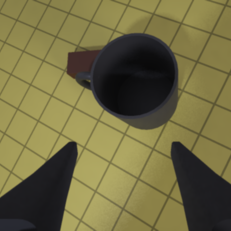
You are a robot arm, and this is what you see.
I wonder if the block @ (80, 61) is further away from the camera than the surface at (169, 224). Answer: Yes
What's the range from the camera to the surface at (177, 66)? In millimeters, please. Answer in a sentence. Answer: The distance between the lens and the surface at (177, 66) is 214 mm.
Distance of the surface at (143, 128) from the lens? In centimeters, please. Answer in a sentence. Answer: The surface at (143, 128) is at a depth of 29.8 cm.
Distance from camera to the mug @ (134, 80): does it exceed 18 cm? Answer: Yes
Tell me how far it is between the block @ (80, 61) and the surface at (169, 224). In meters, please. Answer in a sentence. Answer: Measured point to point, the block @ (80, 61) and the surface at (169, 224) are 0.259 m apart.
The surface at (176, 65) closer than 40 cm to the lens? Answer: Yes
